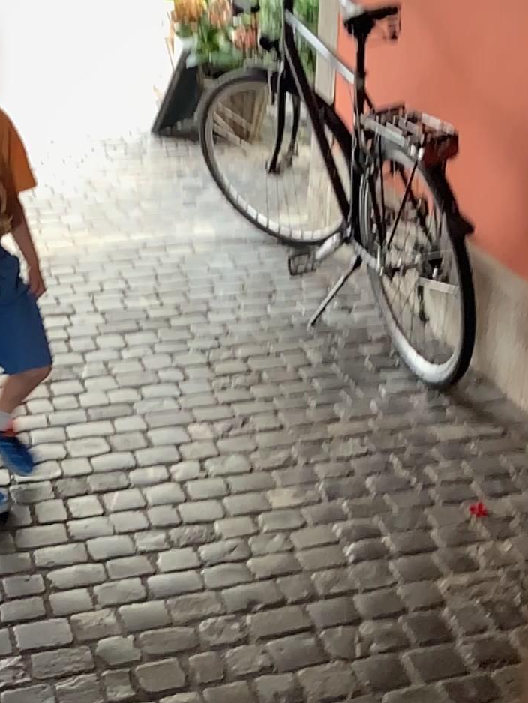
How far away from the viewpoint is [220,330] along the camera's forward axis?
12.2 feet

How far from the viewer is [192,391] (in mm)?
3335

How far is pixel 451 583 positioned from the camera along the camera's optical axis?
2.53 m

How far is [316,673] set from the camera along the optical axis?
225 cm

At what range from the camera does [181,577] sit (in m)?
2.52

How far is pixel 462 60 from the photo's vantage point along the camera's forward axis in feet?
11.3

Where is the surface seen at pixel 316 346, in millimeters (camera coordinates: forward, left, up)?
(3616, -157, 13)

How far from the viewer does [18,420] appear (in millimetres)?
2971

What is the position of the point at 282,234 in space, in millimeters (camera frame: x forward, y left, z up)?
(4391, -67, 427)

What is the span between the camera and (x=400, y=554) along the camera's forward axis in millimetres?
2623

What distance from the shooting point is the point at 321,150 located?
3.65 meters
